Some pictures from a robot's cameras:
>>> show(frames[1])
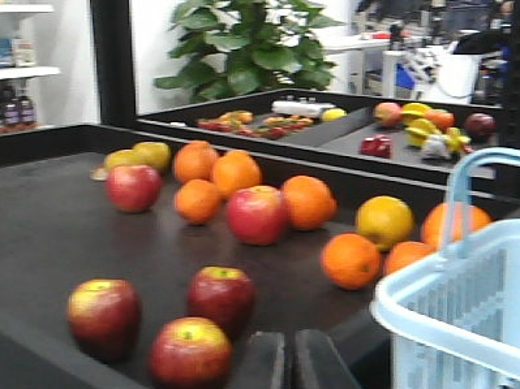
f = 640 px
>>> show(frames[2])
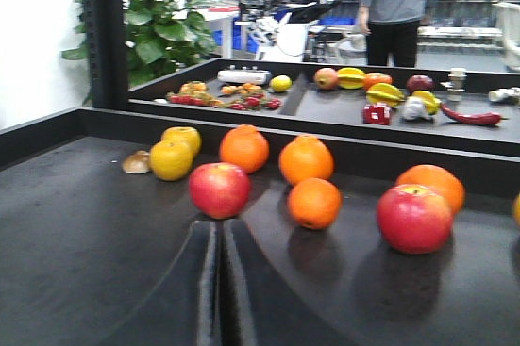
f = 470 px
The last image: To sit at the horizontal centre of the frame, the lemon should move right.
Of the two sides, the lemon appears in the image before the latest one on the right.
